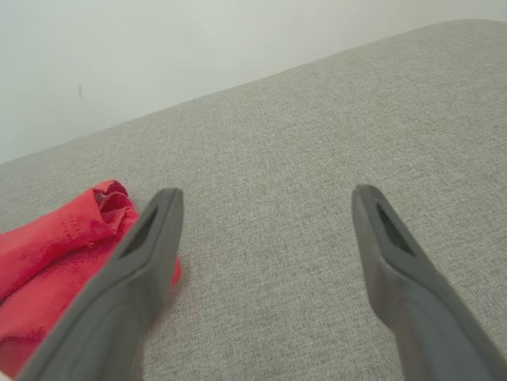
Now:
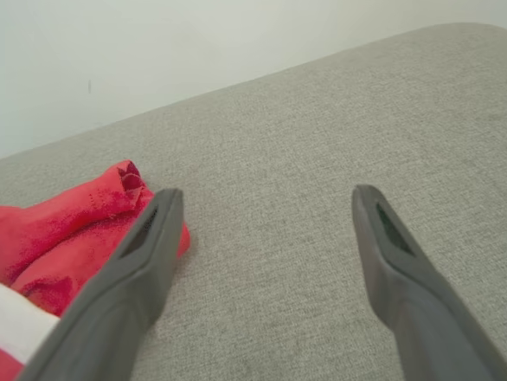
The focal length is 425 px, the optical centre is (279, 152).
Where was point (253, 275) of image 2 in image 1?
[252, 312]
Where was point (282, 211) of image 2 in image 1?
[283, 235]
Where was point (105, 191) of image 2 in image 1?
[80, 219]
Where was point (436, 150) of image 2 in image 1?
[452, 163]
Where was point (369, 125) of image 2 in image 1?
[377, 135]
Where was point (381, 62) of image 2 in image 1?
[387, 64]
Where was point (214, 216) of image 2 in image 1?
[209, 239]
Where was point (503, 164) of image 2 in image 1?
out of view
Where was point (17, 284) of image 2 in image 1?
out of view
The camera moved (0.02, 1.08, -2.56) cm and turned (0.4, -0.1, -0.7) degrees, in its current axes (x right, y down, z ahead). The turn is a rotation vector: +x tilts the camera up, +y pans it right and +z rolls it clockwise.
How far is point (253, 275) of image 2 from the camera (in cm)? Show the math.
Match in image 1: (252, 312)
Lens distortion: small
Corrected for the turn = (252, 312) rotated by (-0.4, 0.1, 0.7) degrees = (251, 315)
Disparity in y = 315 - 275 = 40 px
Pixels from centre = 315 - 152 = 163 px
Depth = (focal length * move down - pixels from centre * move ahead) / disparity = (425 * 1.08 - 163 * (-2.56)) / 40 = (459 - (-417.28)) / 40 = 876.28 / 40 = 21.9 cm
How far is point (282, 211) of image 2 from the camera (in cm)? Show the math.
Match in image 1: (283, 235)
Lens distortion: small
Corrected for the turn = (283, 235) rotated by (-0.4, 0.1, 0.7) degrees = (283, 238)
Disparity in y = 238 - 211 = 27 px
Pixels from centre = 238 - 152 = 86 px
Depth = (focal length * move down - pixels from centre * move ahead) / disparity = (425 * 1.08 - 86 * (-2.56)) / 27 = (459 - (-220.16)) / 27 = 679.16 / 27 = 25.2 cm
